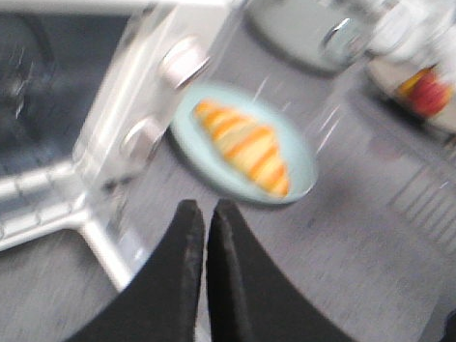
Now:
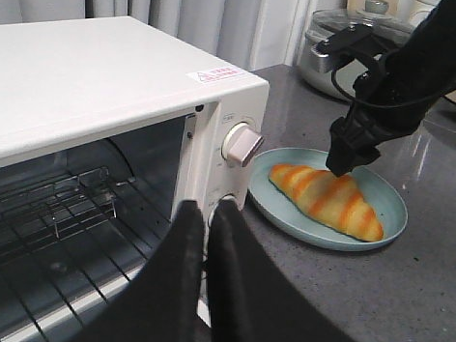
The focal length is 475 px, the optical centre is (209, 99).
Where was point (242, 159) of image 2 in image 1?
[178, 83]
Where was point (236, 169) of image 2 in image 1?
[168, 92]
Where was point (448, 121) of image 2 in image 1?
[365, 102]
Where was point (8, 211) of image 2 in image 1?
out of view
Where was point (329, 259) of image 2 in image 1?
hidden
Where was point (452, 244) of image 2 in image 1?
[346, 216]
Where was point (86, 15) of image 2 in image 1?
out of view
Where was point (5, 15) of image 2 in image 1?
out of view
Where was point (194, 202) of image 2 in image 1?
on the gripper
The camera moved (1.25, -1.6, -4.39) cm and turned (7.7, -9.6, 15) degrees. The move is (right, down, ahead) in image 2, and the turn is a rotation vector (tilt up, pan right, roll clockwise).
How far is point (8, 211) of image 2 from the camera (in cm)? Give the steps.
Match in image 1: out of view, so can't triangulate
Depth ~ 45.0 cm
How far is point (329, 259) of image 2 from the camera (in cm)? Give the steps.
Match in image 1: hidden, so can't triangulate
Depth ~ 50.9 cm
